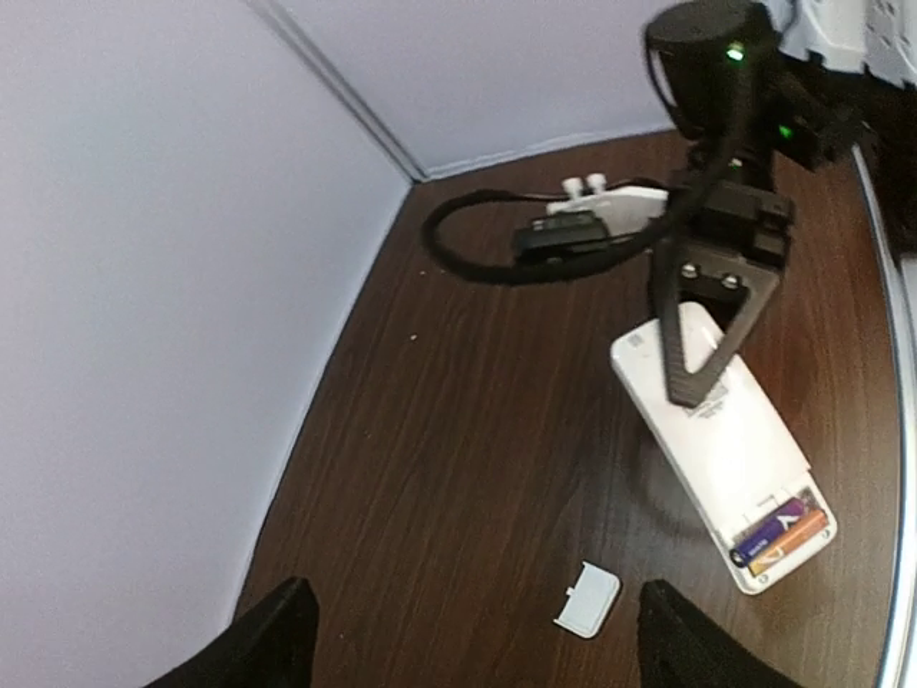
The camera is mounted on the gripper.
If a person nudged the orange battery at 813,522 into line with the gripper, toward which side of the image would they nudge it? left
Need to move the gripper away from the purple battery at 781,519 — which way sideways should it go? left
